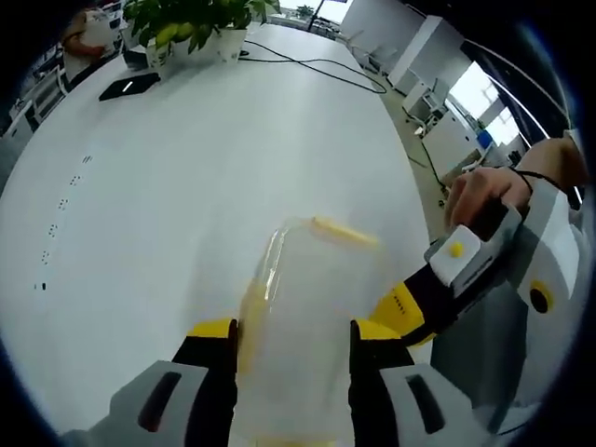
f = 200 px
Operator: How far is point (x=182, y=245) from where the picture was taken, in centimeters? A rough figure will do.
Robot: Point (x=182, y=245) sits about 18 cm away.
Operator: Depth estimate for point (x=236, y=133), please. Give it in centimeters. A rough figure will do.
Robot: Approximately 25 cm.
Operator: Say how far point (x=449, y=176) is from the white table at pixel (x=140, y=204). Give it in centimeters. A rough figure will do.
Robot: roughly 274 cm
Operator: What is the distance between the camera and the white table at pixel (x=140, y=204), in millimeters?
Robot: 176 mm.
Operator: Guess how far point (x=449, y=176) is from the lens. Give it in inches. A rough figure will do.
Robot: Roughly 71 in from the viewpoint.
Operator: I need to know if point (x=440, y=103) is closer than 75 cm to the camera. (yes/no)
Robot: No.
